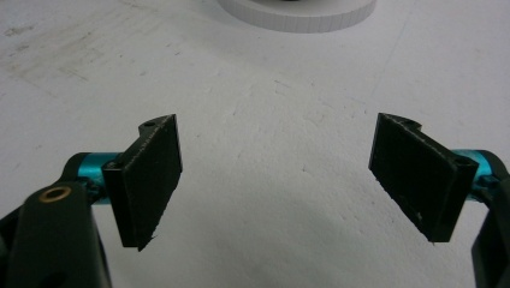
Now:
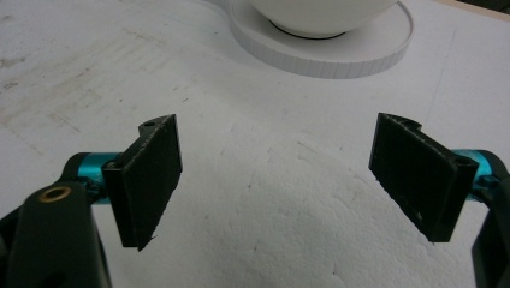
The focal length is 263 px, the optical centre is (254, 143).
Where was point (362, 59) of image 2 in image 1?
[332, 13]
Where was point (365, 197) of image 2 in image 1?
[330, 117]
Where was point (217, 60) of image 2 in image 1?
[204, 22]
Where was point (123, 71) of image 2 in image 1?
[121, 33]
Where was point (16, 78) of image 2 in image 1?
[27, 42]
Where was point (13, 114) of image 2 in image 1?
[28, 69]
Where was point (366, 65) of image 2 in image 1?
[335, 19]
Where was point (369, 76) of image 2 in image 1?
[340, 29]
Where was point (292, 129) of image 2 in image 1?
[270, 71]
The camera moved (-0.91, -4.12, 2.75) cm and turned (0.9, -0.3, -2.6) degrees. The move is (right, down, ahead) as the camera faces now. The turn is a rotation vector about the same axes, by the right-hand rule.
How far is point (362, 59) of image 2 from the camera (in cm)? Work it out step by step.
Same point in image 1: (332, 13)
Lens distortion: small
Without the rotation = (332, 13) rotated by (-0.9, 0.3, 2.6) degrees = (339, 22)
Parallax in y = 22 - 59 = -37 px
Pixels from centre = 22 - 143 = -121 px
Depth = (focal length * move down - pixels from centre * move ahead) / parallax = (263 * (-4.12) - (-121) * 2.75) / (-37) = (-1083.56 - (-332.75)) / (-37) = -750.81 / (-37) = 20.3 cm
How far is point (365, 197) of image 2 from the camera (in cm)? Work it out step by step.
Same point in image 1: (330, 117)
Lens distortion: small
Without the rotation = (330, 117) rotated by (-0.9, 0.3, 2.6) degrees = (332, 125)
Parallax in y = 125 - 197 = -72 px
Pixels from centre = 125 - 143 = -18 px
Depth = (focal length * move down - pixels from centre * move ahead) / parallax = (263 * (-4.12) - (-18) * 2.75) / (-72) = (-1083.56 - (-49.5)) / (-72) = -1034.06 / (-72) = 14.4 cm
